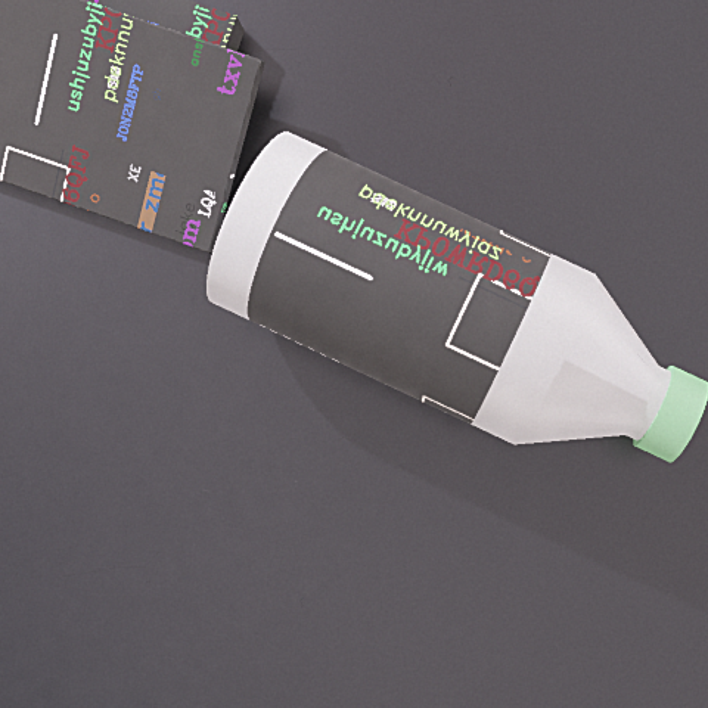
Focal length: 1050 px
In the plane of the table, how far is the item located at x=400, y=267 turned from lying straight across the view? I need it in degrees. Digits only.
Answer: 25
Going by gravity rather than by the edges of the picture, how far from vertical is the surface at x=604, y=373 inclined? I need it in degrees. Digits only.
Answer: 60
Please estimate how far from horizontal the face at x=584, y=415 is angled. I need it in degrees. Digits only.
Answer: 46
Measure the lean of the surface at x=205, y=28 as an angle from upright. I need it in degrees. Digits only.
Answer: 90
